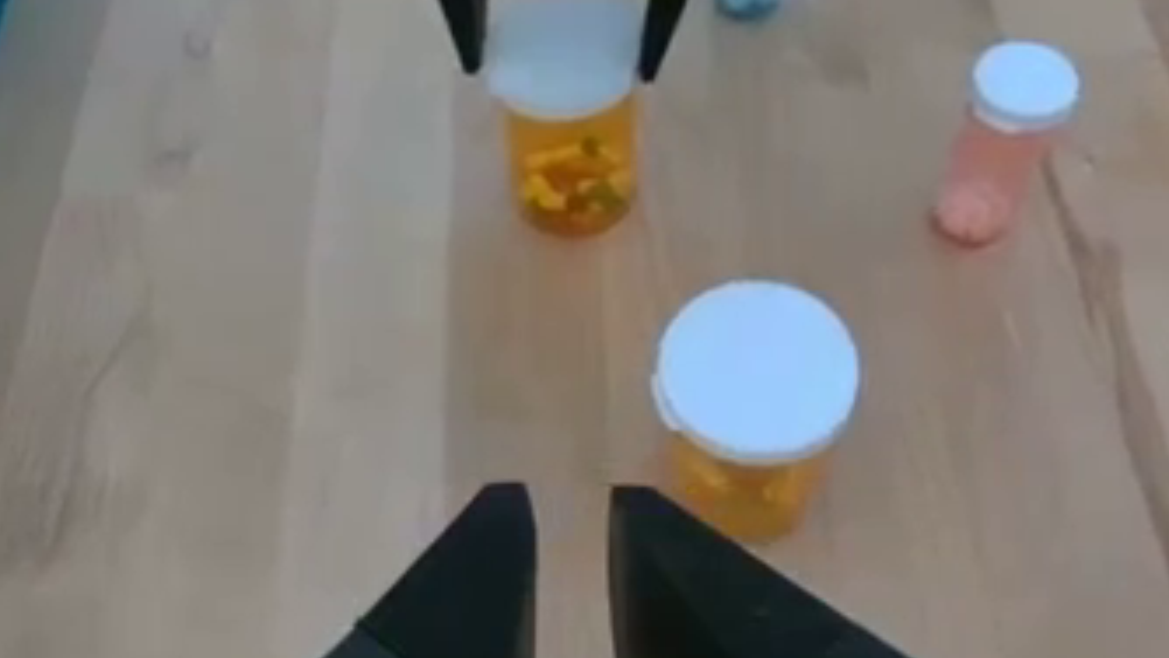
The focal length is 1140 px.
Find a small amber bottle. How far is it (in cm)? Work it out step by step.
Location: (568, 36)
Edges: (502, 113), (635, 113)
Size in pixels = 635 - 502 = 133 px
Real size: about 3.7 cm
Depth = focal length * real size / size in pixels = 1140 * 3.7 / 133 = 31.7 cm
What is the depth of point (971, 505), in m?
0.301
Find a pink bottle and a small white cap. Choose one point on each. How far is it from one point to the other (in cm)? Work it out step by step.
Pink bottle: at (1027, 75), depth: about 29.4 cm
Small white cap: at (754, 386), depth: about 25.3 cm
Difference across the image: about 11.4 cm
Depth difference = 29.4 - 25.3 = 4.1 cm
Total distance = sqrt(difference across the image^2 + depth difference^2) = sqrt(11.4^2 + 4.1^2) = 12.1 cm
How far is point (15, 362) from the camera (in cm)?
36.4
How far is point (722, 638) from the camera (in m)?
0.074
